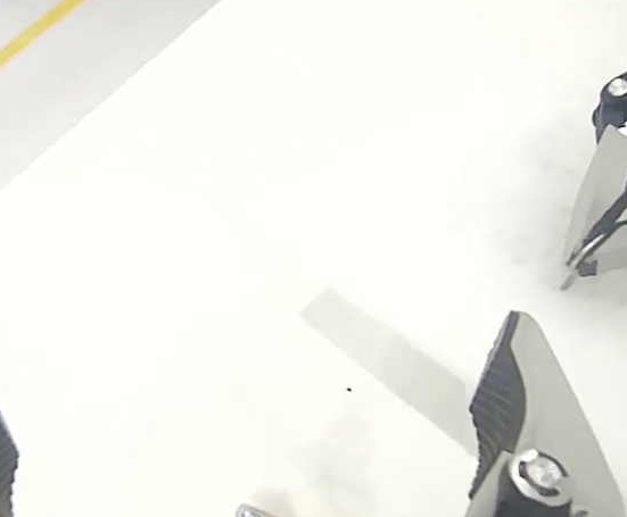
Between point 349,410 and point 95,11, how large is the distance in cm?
207.8

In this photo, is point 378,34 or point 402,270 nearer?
point 402,270

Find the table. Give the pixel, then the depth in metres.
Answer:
(333, 35), 0.462 metres

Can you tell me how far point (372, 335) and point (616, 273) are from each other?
139 mm

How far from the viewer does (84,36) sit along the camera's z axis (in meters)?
1.875

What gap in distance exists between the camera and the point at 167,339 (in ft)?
1.099

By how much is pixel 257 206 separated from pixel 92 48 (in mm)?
1761

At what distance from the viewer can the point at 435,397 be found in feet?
0.977

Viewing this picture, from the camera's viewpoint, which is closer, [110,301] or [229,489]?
[229,489]

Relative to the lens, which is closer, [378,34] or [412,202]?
[412,202]

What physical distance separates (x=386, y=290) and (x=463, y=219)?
2.68 inches

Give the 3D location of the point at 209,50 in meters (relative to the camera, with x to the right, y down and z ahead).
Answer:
(-0.090, -0.180, 0.475)

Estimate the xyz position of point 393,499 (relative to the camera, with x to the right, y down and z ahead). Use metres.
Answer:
(0.041, 0.122, 0.273)

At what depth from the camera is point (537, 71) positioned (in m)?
0.412

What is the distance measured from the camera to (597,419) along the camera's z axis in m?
0.283

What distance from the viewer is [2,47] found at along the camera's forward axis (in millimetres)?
1958

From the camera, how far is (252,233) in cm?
37.0

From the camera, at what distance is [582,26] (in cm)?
43.0
